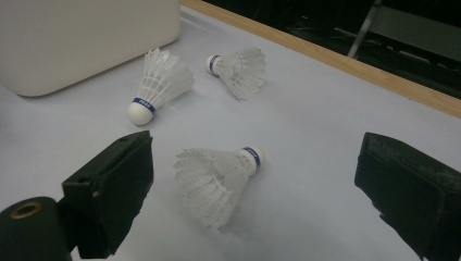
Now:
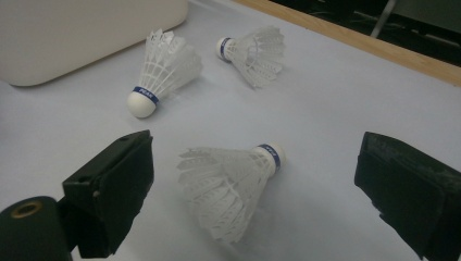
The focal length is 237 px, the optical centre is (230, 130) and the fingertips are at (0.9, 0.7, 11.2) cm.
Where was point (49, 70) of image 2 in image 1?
[54, 82]
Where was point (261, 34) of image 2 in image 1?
[245, 53]
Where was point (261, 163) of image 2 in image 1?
[244, 163]
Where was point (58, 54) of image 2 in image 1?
[63, 68]
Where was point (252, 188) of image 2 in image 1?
[236, 182]
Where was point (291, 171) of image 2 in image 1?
[270, 170]
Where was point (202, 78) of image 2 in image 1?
[194, 91]
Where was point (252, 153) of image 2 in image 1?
[237, 154]
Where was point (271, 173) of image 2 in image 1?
[252, 171]
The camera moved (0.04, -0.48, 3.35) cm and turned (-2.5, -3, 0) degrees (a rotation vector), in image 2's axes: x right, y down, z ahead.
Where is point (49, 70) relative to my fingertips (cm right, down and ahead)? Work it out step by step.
Same point in image 1: (54, 82)
Lens distortion: small
Corrected for the turn = (54, 82) rotated by (2.5, 3, 0) degrees = (71, 73)
Disparity in x = 71 − 49 = 22 px
Pixels from centre = 71 − 230 = -159 px
Depth = (focal length × move right − pixels from centre × move ahead) / disparity = (237 × 0.04 − (-159) × 3.35) / 22 = (9.48 − (-532.65)) / 22 = 542.13 / 22 = 24.6 cm
Right of the camera = (x − centre x) × depth / focal length = (49 − 230) × 24.6 / 237 = -18.8 cm
Down from the camera = (y − centre y) × depth / focal length = (70 − 130) × 24.6 / 237 = -6.2 cm
Offset = (right, down, depth) − fingertips = (-18.8, -6.2, 24.6) − (0.9, 0.7, 11.2) = (-19.7, -6.9, 13.4) cm
Between the fingers? no
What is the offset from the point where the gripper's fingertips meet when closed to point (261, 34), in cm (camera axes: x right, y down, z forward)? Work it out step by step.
Same point in image 1: (245, 53)
Lens distortion: small
Corrected for the turn = (245, 53) rotated by (2.5, 3, 0) degrees = (258, 41)
Disparity in y = 41 − 34 = 7 px, too small to triangulate
Depth by eye ≈ 23.9 cm
Right of the camera = (x − centre x) × depth / focal length = (261 − 230) × 23.9 / 237 = 3.1 cm
Down from the camera = (y − centre y) × depth / focal length = (34 − 130) × 23.9 / 237 = -9.7 cm
Offset = (right, down, depth) − fingertips = (3.1, -9.7, 23.9) − (0.9, 0.7, 11.2) = (2.2, -10.4, 12.7) cm
Between the fingers? no
